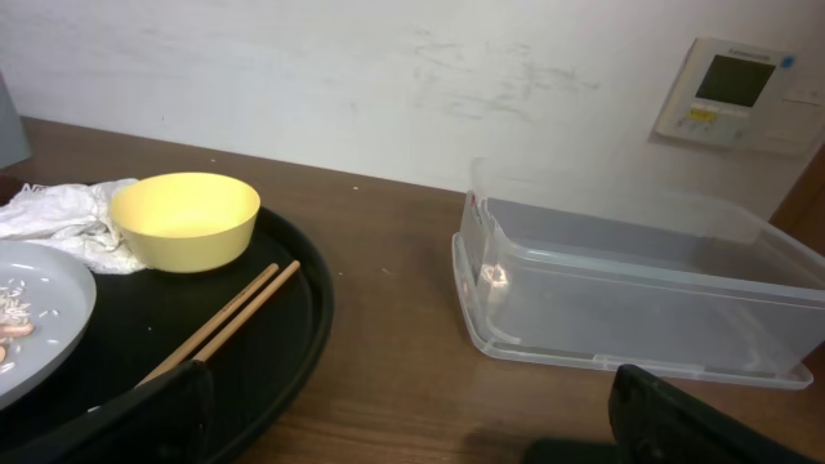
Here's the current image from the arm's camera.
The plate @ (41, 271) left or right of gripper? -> left
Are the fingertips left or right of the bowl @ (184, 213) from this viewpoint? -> right
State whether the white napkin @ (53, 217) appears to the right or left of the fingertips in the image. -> left
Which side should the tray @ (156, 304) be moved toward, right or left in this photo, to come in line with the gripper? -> right
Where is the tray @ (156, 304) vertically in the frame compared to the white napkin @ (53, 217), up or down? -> down
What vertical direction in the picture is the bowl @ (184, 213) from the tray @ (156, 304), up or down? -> up
